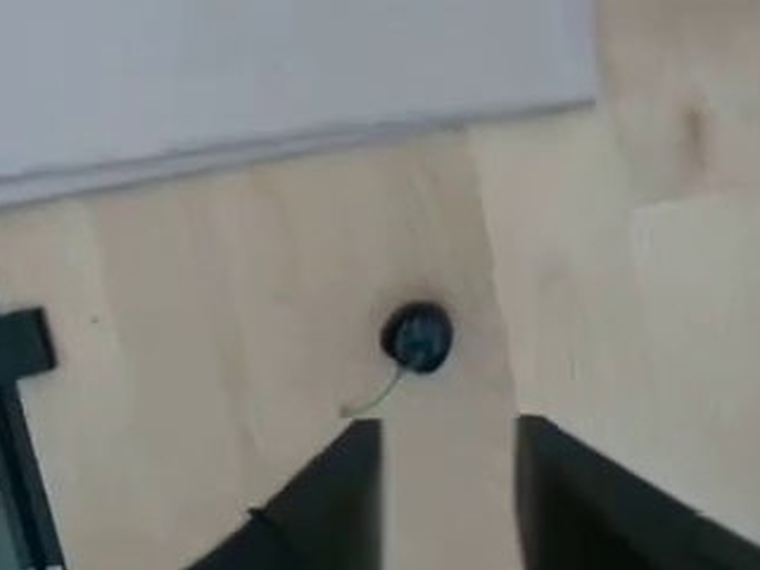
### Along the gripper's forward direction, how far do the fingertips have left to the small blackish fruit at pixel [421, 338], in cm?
about 14.3 cm

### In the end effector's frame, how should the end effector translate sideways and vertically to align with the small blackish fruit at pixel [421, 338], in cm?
right 0.6 cm and down 4.1 cm

